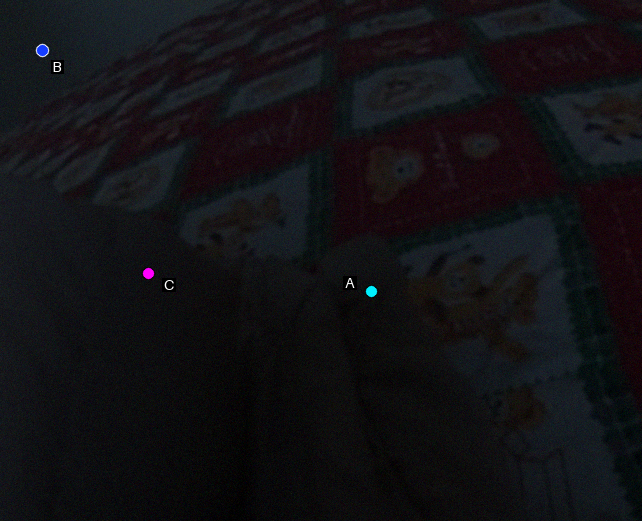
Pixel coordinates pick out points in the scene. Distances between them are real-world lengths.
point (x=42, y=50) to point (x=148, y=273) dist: 237.8 cm.
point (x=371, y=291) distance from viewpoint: 11.5 cm.
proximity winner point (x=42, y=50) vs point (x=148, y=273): Point (x=148, y=273).
